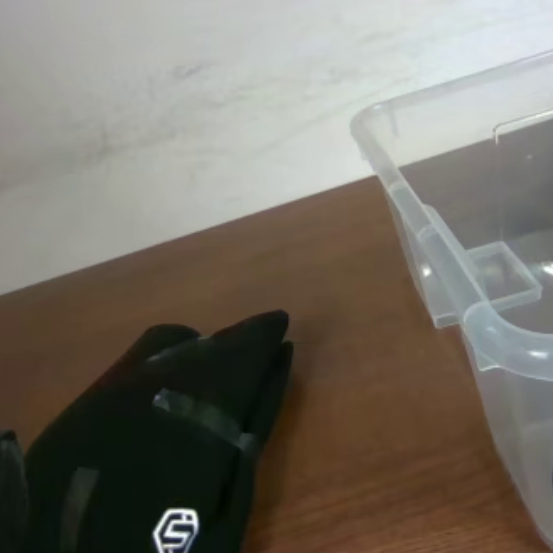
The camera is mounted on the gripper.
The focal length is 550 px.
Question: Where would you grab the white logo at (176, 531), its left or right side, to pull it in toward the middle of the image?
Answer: right

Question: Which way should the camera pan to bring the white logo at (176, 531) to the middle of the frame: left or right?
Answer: left

